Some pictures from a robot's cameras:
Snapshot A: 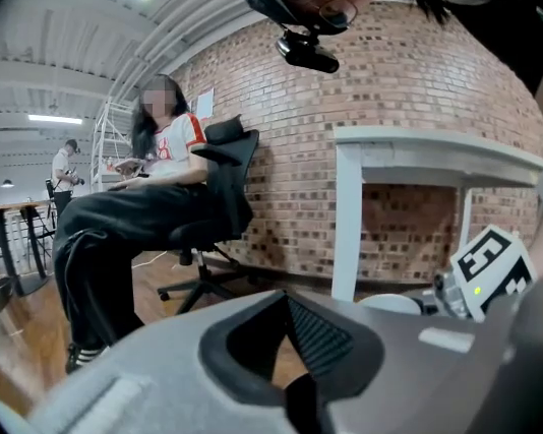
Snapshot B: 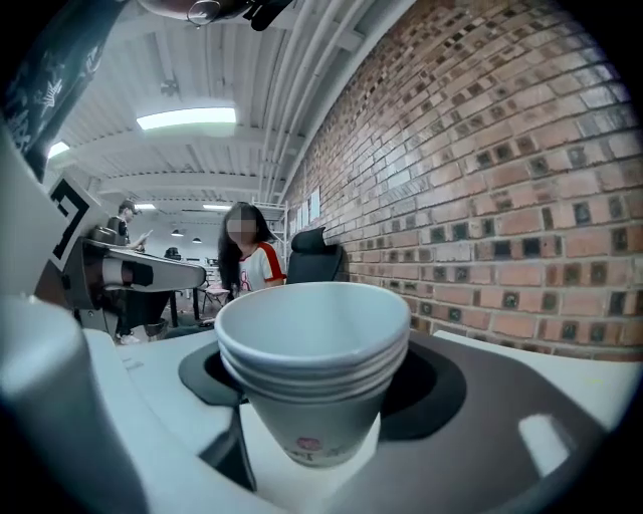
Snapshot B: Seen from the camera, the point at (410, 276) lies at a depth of 46.9 centimetres.
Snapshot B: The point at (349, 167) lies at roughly 83.0 centimetres from the camera.
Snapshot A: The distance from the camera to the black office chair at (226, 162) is 55.7 centimetres.
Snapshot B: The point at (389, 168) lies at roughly 55.1 centimetres from the camera.
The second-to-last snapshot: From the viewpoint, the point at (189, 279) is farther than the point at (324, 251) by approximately 16.1 centimetres.
